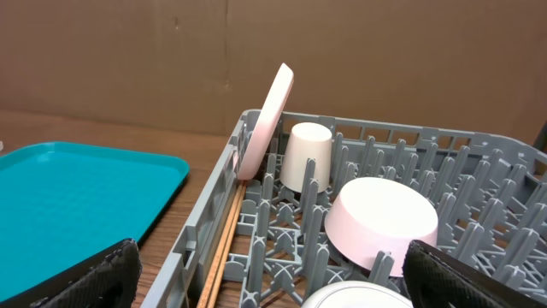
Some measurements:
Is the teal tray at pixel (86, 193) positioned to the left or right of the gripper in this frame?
Left
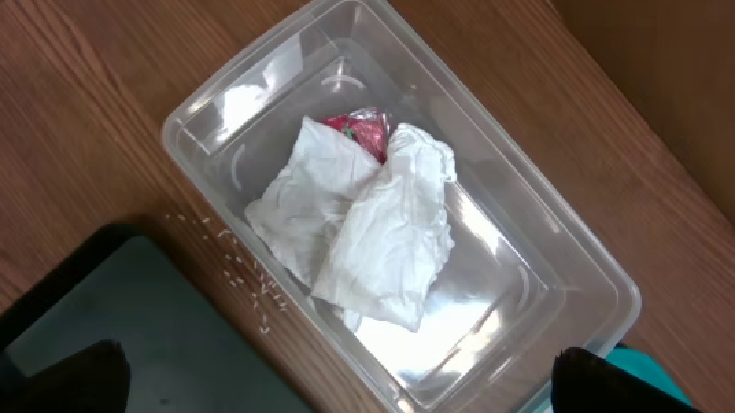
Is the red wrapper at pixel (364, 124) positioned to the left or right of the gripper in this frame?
Right
